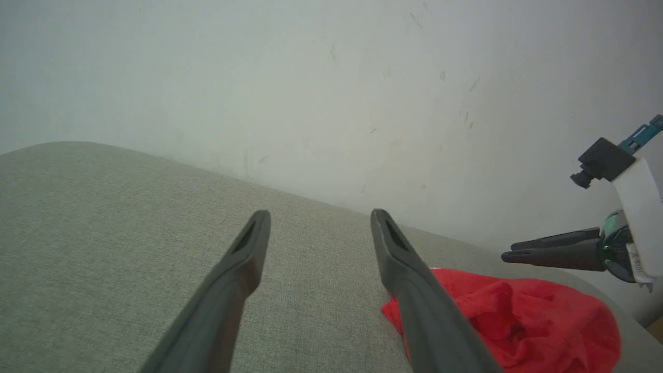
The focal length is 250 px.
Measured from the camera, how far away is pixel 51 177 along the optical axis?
292 millimetres

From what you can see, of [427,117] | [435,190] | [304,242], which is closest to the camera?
[304,242]

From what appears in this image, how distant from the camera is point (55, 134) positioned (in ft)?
1.744

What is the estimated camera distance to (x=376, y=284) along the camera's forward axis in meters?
0.283

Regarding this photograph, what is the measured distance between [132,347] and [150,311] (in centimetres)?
2.6

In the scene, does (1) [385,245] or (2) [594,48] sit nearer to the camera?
(1) [385,245]

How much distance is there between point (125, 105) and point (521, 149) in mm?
816

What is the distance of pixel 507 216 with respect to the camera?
0.601m

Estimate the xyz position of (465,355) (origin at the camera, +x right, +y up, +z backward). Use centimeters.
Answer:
(2.8, -3.6, -5.2)

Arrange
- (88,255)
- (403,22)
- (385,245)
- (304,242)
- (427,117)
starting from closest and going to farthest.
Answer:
(385,245) → (88,255) → (304,242) → (403,22) → (427,117)

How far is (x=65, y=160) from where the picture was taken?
33.7 centimetres

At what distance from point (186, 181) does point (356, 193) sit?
341 mm

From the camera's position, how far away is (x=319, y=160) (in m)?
0.549

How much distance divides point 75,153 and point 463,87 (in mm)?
649

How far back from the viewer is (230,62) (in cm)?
46.9

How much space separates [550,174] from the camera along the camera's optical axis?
1.800ft

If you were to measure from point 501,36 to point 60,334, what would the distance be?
66.0cm

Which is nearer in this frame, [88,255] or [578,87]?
[88,255]

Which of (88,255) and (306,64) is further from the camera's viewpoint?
(306,64)

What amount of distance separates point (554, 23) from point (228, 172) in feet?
2.246

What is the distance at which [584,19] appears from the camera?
16.58 inches

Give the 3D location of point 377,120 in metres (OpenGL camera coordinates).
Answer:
(0.096, 0.118, -0.509)

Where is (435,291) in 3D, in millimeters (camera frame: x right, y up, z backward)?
(28, -30, -68)
